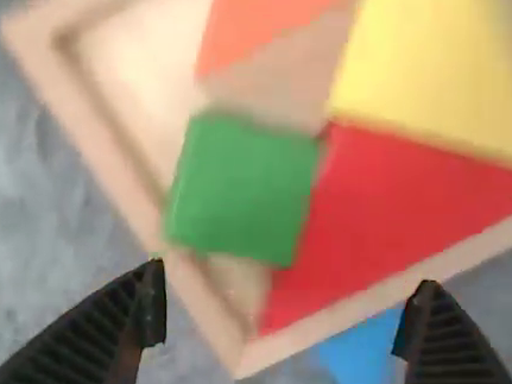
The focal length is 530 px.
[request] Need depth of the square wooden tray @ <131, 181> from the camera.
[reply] Around 14.5 cm.
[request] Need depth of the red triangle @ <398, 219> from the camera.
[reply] Around 14.9 cm.
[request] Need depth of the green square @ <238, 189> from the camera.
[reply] Around 14.2 cm.
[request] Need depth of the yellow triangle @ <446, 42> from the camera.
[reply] Around 13.7 cm.
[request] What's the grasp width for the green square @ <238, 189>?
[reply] The green square @ <238, 189>: about 3.7 cm.
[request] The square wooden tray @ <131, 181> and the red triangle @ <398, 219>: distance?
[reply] It comes to 7.4 cm.
